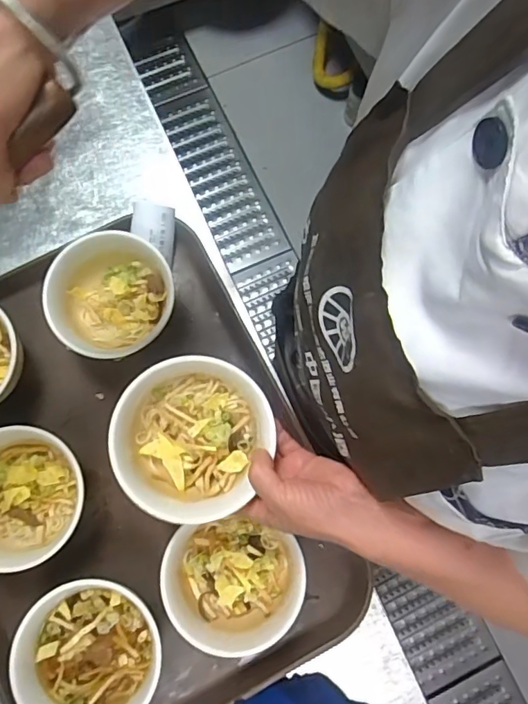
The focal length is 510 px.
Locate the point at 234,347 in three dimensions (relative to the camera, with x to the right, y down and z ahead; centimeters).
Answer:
(-3.4, -0.5, 59.4)

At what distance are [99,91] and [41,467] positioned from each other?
470mm

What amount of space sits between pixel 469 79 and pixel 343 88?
1526 millimetres

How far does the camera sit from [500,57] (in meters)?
0.22

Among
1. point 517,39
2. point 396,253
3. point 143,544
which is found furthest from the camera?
point 143,544

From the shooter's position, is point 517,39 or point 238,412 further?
point 238,412

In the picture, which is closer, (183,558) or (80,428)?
(183,558)

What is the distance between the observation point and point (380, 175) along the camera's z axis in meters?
0.29

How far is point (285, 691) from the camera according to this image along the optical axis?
51.1cm

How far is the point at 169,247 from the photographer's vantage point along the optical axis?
58.4 centimetres

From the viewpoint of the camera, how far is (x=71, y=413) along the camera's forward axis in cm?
56.3

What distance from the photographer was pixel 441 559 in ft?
1.21

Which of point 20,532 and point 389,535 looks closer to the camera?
point 389,535

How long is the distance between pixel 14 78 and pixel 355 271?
20.5 cm

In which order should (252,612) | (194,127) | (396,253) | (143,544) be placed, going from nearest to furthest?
(396,253) < (252,612) < (143,544) < (194,127)

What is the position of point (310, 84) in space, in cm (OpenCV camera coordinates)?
(14.8, -86.2, 164.4)

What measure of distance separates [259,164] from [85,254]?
119.5 centimetres

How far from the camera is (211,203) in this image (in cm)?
155.1

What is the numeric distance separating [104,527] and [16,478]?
101mm

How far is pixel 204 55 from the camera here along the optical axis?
156.0cm

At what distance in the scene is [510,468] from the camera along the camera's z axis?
25.7cm

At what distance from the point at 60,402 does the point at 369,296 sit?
40.6 centimetres

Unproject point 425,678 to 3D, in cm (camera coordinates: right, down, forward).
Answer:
(39.9, 80.8, 126.4)
